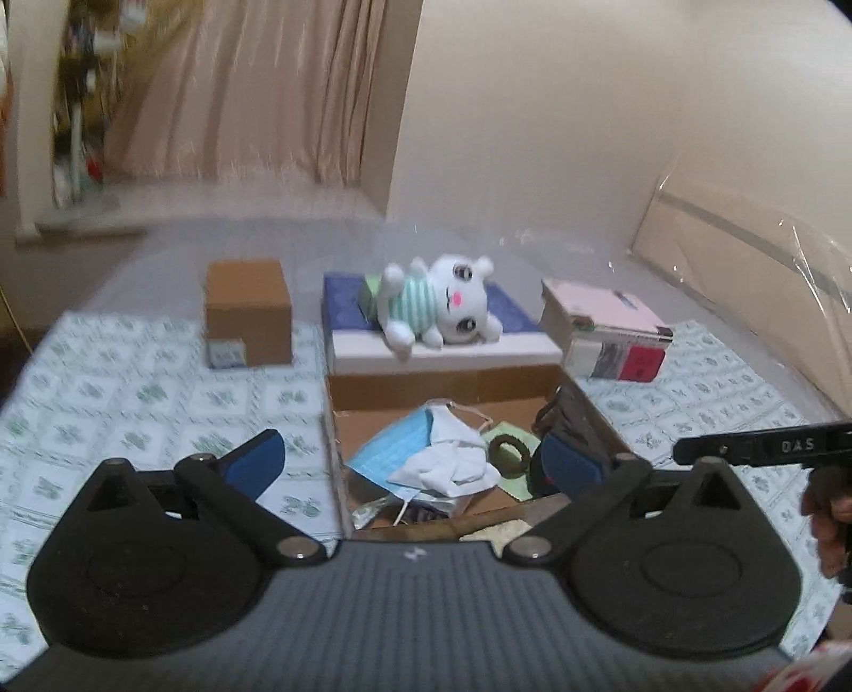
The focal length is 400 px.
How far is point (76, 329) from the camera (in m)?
0.487
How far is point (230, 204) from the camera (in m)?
1.285
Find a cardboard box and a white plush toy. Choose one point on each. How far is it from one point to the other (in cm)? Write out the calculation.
Cardboard box: at (365, 404), depth ≈ 49.2 cm
White plush toy: at (439, 304), depth ≈ 53.3 cm
Gap across the image ≈ 16.1 cm
Depth gap = 53.3 − 49.2 = 4.1 cm
Straight-line distance = √(gap across the image² + depth gap²) = √(16.1² + 4.1²) = 16.6 cm
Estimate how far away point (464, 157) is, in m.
1.293
